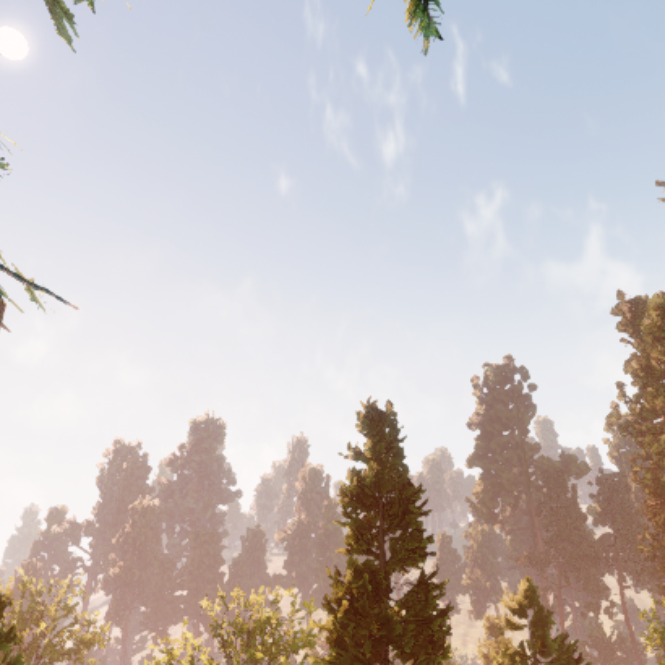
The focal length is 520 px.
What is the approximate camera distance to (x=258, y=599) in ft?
116

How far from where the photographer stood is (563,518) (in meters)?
69.4

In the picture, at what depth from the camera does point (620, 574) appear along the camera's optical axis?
65.0m

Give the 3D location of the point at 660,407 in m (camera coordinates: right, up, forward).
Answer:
(31.21, -7.23, 45.52)

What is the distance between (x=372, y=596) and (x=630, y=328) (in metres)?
45.5

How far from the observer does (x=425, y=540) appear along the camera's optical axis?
25879 millimetres

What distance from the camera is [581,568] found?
212 ft

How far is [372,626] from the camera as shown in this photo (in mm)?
23221

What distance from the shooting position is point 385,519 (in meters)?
28.8

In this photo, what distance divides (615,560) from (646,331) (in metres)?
38.9

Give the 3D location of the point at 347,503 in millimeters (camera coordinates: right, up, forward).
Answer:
(1006, -9638, 28165)

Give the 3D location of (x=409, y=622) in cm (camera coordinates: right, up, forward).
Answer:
(398, -1471, 2471)

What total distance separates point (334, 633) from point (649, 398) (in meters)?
41.3

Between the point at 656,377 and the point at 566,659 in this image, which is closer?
the point at 566,659

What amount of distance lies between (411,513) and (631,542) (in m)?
55.2

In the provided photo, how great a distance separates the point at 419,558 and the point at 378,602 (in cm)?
330

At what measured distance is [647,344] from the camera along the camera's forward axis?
52527 mm

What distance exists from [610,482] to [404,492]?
197ft

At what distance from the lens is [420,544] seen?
2588 cm
